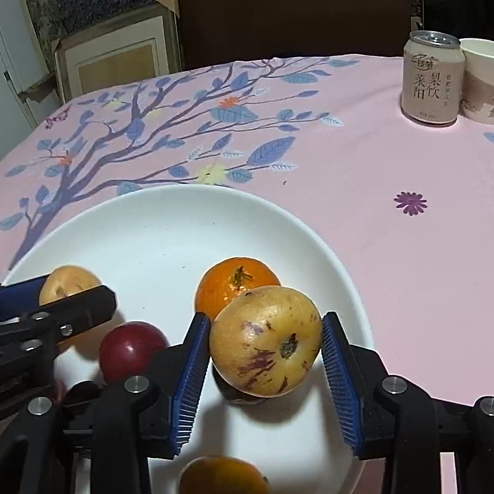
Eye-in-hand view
Does a tool sliding straight from the speckled yellow fruit at (266, 338) to the paper cup move toward the image's right edge?
yes
If a lamp at the camera lit two equally pale objects, which would get less light, the larger orange at (227, 279) or the paper cup?
the paper cup
If a card slides sideways across the lens and the paper cup is still visible after the larger orange at (227, 279) is hidden, which side did the card come from, right or left?
left
Seen through the back of a slide of this image, which side holds the white plate at (151, 242), right or left?
right
